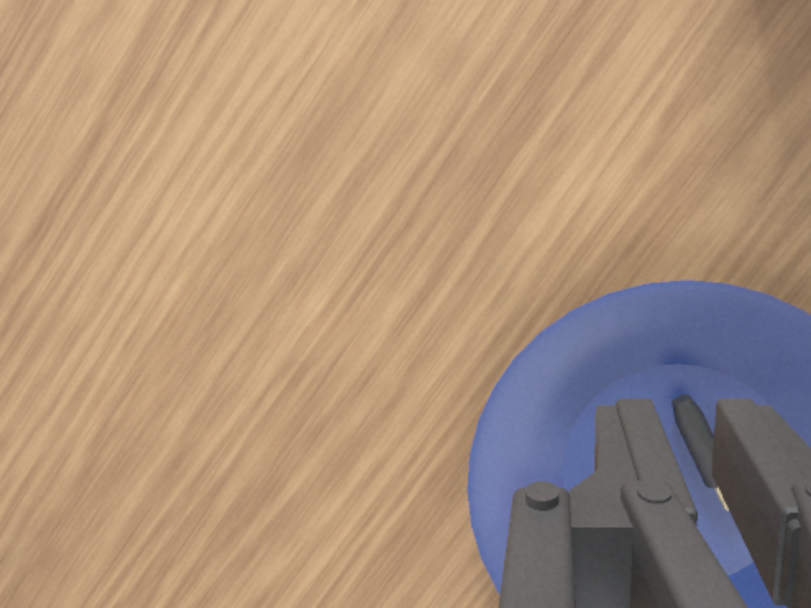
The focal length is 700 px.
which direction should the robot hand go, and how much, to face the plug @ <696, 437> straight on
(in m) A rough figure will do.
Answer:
right by 0.03 / down by 0.06
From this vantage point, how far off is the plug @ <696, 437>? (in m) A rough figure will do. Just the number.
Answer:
0.24
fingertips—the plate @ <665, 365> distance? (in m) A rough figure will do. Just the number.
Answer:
0.12
